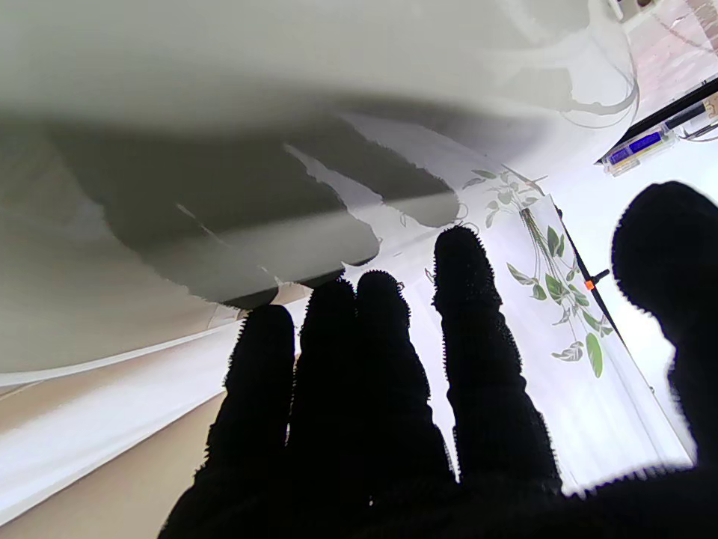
Question: Along the viewing direction, how far away is the spot at [119, 504]? Tell me briefly.
Answer: About 13.0 in.

Question: Given 9 in, is the spot at [129, 462] nearer the camera than that?
Answer: No

Question: Can you tell how far the spot at [608, 372] is from the camera? Tell me briefly.
Answer: Roughly 39.9 in from the viewpoint.

Question: Depth reading at the spot at [167, 376]? Answer in a sentence.
Answer: It's about 15.0 in away.

Question: What is the depth value of the spot at [564, 360]? Answer in a sentence.
Answer: It's about 36.1 in away.

Question: how far away is the spot at [547, 352] from the camera in this shot
Tell me briefly.
Answer: Approximately 35.2 in.

Question: Tell me the distance from the viewpoint to the spot at [599, 391]. Tell me briefly.
Answer: Close to 37.1 in.

Question: The spot at [119, 504] is how far from the spot at [167, 376]? Tell me briefly.
Answer: Around 4.0 in.

